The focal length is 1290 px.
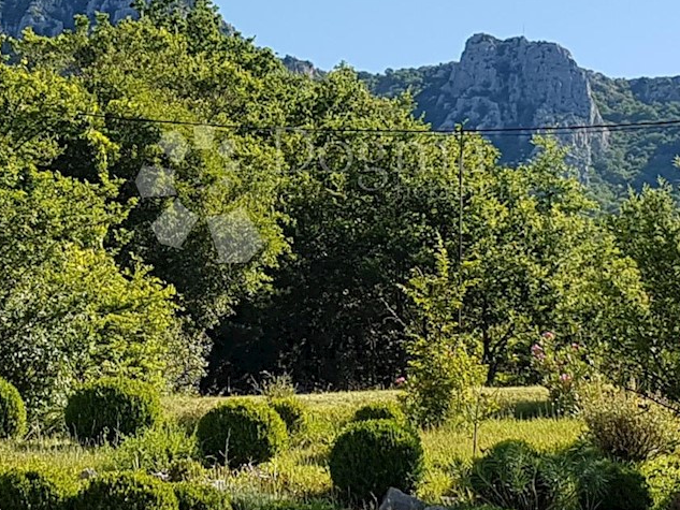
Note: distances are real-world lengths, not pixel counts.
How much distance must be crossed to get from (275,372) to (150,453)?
1454 cm

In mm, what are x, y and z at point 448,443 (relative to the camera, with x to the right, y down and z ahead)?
(1004, 1745, 12015)

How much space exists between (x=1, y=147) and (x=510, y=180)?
1304cm

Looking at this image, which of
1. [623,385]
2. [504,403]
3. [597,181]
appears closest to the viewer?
[623,385]

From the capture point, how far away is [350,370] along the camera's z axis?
24541 mm

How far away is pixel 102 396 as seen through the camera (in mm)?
12582

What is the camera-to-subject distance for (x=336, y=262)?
1000 inches

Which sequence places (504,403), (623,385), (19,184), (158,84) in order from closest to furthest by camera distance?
(623,385)
(504,403)
(19,184)
(158,84)

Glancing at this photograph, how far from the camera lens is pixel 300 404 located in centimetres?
1422

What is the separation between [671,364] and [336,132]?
1878 cm

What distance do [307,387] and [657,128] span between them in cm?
3343

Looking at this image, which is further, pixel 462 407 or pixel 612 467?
pixel 462 407

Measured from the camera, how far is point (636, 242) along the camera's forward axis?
403 inches

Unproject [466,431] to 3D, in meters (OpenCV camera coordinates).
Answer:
(1.26, 1.75, 12.91)

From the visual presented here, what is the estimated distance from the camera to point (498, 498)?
363 inches

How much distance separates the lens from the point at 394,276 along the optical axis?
2469cm

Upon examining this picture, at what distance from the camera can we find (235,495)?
949 centimetres

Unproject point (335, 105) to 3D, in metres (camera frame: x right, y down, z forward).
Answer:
(-0.10, -3.64, 31.22)

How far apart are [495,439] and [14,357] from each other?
6.27 meters

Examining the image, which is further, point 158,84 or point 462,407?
point 158,84

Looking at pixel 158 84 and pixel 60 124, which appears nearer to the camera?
pixel 60 124

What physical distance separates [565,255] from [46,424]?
12.4 metres

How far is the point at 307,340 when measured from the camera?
1015 inches
